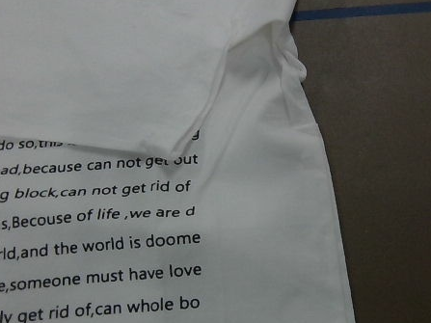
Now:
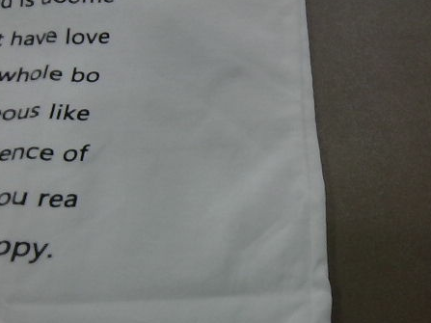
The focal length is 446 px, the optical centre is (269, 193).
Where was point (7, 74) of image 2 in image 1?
[134, 307]
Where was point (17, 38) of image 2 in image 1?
[133, 273]
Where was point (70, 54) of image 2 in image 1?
[176, 286]
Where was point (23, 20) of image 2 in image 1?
[135, 259]
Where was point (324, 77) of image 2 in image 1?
[358, 287]
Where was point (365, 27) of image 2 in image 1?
[385, 236]
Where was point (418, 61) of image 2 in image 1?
[426, 265]
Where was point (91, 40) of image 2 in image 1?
[188, 273]
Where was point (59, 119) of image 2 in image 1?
out of view
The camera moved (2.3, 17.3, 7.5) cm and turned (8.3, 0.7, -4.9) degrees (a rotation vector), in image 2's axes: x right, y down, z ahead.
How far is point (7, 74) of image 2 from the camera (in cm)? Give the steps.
Same point in image 1: (134, 307)
Lens distortion: small
With the camera's turn undone = (134, 307) rotated by (-8.3, -0.7, 4.9) degrees = (109, 366)
Shift in y = 366 − 74 = 292 px
Pixels from centre = 366 − 193 = 173 px
Depth = (focal length × move down − pixels from centre × move ahead) / shift = (446 × 17.3 − 173 × 7.5) / 292 = (7715.8 − 1297.5) / 292 = 6418.3 / 292 = 22.0 cm
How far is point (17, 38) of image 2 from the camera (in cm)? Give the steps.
Same point in image 1: (133, 273)
Lens distortion: small
With the camera's turn undone = (133, 273) rotated by (-8.3, -0.7, 4.9) degrees = (113, 329)
Shift in y = 329 − 38 = 291 px
Pixels from centre = 329 − 193 = 136 px
Depth = (focal length × move down − pixels from centre × move ahead) / shift = (446 × 17.3 − 136 × 7.5) / 291 = (7715.8 − 1020) / 291 = 6695.8 / 291 = 23.0 cm
